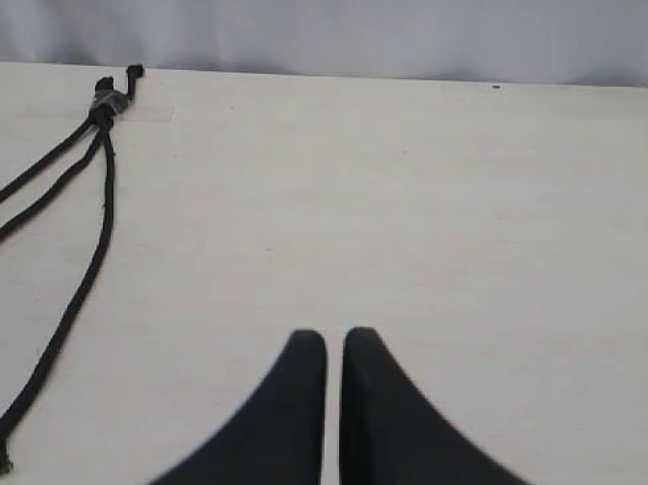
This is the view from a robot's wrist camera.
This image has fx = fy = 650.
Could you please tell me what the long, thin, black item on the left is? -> It looks like a black cord or rope whose strands are tied together near one end.
What distance separates the spot at pixel (408, 144) from the camera? -> Approx. 57.9 cm.
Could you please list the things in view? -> A pale flat surface, some knotted cord, a pair of gripper fingers and a whitish backdrop are in view.
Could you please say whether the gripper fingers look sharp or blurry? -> They look blurry.
